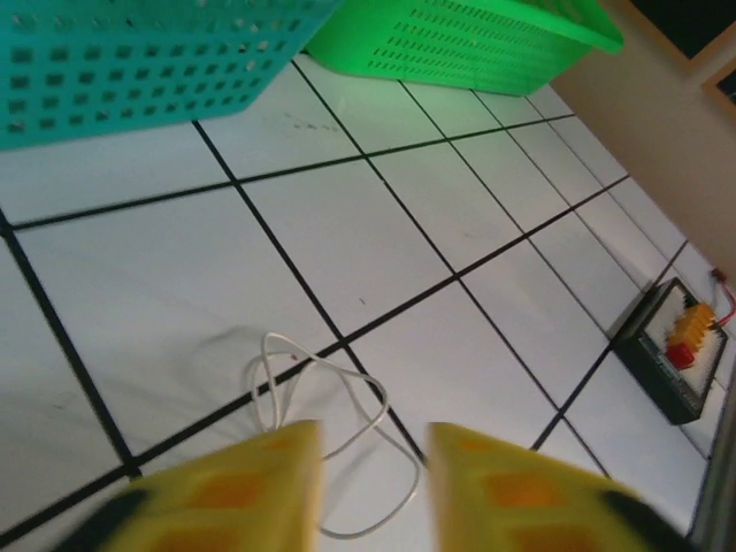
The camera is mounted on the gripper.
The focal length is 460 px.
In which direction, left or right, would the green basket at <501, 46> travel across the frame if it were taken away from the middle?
Right

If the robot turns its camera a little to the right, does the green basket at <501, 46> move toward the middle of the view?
Yes

